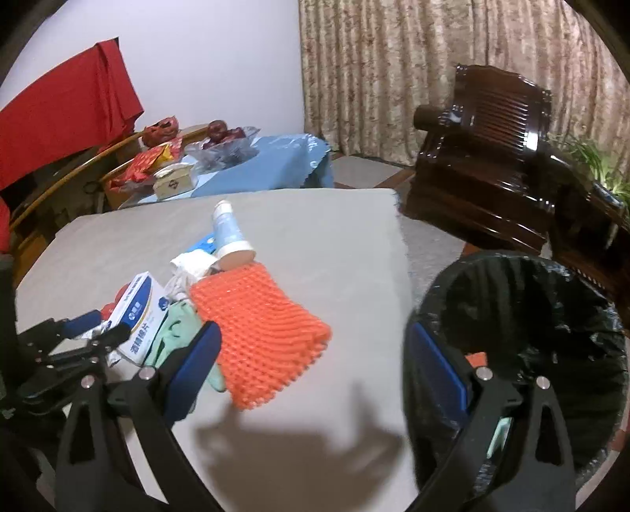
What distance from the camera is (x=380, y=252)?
0.33m

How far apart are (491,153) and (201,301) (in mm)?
1696

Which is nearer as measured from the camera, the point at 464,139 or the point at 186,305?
the point at 186,305

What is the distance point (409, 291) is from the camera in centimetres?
28.1

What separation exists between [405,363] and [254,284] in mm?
178

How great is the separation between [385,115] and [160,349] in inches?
85.97

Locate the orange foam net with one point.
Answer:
(252, 331)

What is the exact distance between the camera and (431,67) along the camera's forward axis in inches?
48.91

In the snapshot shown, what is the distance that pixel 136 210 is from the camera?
21.53 inches

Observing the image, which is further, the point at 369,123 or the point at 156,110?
the point at 369,123

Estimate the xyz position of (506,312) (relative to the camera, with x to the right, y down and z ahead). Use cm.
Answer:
(28.4, 8.0, 27.0)

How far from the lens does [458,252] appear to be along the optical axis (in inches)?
40.34

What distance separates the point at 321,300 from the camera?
0.893 ft

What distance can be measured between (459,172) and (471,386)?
1.17m

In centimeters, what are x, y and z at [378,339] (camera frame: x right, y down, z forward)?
(6.3, 8.2, 22.7)

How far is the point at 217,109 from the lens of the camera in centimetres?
156.0

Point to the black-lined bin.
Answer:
[524, 339]

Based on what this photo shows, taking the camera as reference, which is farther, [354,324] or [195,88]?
[195,88]

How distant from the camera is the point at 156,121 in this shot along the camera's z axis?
4.012 ft
